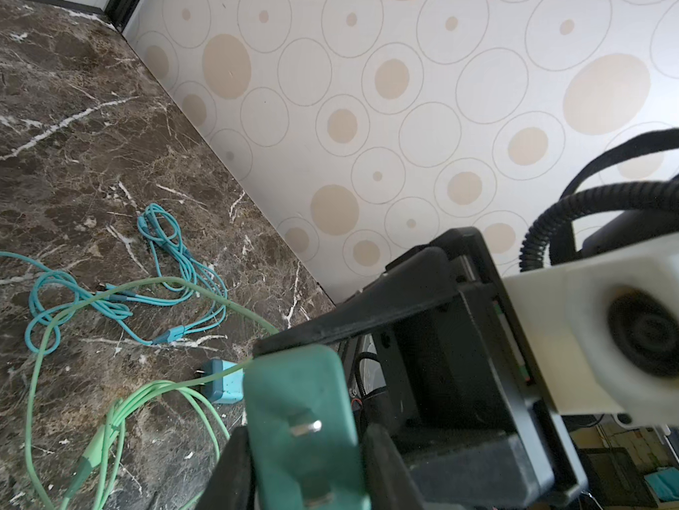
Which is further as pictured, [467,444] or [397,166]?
[397,166]

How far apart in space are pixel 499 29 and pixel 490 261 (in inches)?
20.84

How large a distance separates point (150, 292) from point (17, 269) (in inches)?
4.96

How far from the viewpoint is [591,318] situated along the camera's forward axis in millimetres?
103

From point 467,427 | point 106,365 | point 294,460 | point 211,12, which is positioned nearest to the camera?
point 294,460

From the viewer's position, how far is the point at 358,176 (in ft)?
2.19

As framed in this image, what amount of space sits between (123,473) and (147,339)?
0.12m

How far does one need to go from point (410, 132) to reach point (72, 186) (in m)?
0.52

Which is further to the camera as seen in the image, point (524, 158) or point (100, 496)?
point (524, 158)

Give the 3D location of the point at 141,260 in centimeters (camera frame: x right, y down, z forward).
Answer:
(-24.5, 0.6, 38.8)

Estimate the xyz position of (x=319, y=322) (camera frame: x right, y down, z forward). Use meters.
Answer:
(-0.008, 0.023, 0.120)

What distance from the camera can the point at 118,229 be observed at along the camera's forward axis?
0.38 meters

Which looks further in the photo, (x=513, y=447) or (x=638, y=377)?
(x=513, y=447)

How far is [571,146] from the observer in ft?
1.91

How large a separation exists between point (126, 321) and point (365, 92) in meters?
0.51

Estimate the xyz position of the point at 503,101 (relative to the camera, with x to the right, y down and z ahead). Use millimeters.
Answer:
(262, -235, 572)

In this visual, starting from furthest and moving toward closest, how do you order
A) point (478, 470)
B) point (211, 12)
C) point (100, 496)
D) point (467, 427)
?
point (211, 12) > point (100, 496) > point (467, 427) > point (478, 470)

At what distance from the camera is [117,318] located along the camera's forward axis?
1.013 ft

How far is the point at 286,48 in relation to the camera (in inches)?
23.38

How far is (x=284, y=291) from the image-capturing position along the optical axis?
0.59 m

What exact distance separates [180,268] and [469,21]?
1.810ft

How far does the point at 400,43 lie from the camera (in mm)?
561

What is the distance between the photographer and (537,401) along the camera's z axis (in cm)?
13.6
